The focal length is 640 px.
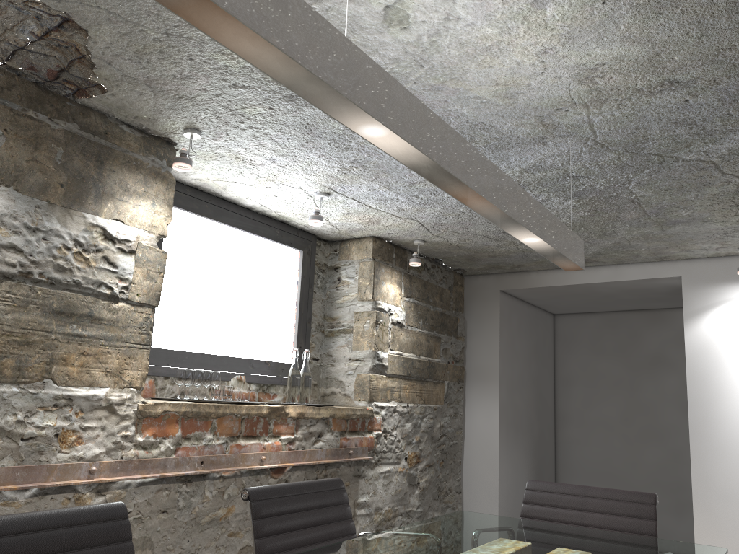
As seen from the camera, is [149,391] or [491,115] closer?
[491,115]

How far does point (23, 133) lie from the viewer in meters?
2.20

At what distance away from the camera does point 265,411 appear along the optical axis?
3065 mm

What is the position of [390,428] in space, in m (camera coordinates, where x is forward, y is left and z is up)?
(4.03, -0.13, -0.95)

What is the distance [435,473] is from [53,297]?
3.04 m

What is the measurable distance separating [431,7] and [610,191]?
1709 mm

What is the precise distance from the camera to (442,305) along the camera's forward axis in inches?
188

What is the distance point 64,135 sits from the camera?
2.32m

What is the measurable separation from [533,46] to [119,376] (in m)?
1.87

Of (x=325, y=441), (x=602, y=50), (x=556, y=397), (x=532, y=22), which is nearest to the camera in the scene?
(x=532, y=22)

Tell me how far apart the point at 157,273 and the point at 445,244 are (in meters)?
2.12

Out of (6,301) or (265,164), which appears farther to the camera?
(265,164)

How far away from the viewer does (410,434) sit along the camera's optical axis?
167 inches

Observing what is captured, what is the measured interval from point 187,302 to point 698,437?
326 cm

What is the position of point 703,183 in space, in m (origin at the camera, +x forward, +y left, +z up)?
(2.91, -1.52, 0.43)

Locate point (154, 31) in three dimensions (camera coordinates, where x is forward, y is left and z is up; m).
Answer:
(1.89, 0.64, 0.73)

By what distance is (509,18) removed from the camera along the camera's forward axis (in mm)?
1751

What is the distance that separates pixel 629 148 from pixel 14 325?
2368mm

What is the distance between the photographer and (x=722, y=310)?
4.15 meters

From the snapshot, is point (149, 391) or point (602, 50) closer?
point (602, 50)

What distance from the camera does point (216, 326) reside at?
3403 millimetres

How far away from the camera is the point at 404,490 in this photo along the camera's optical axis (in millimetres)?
4111

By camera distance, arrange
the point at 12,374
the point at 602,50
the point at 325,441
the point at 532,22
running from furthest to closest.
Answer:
the point at 325,441 → the point at 12,374 → the point at 602,50 → the point at 532,22
